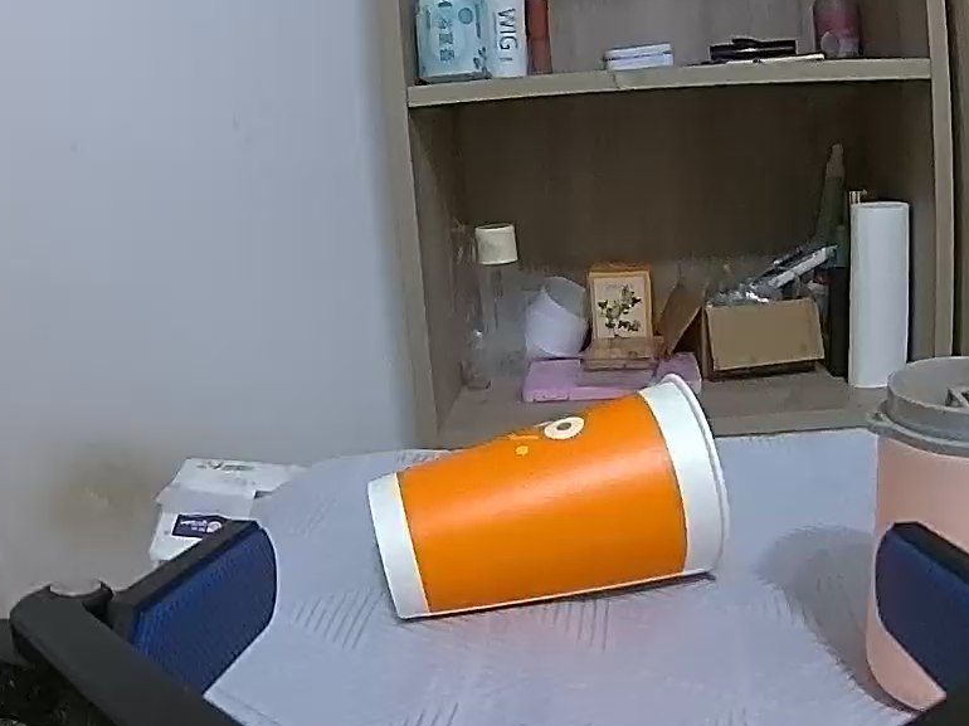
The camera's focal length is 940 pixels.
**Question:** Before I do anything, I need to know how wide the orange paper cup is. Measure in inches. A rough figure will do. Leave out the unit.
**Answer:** 3

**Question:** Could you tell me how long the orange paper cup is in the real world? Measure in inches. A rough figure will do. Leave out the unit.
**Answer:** 5

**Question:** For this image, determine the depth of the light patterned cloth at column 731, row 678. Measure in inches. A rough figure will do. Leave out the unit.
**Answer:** 12

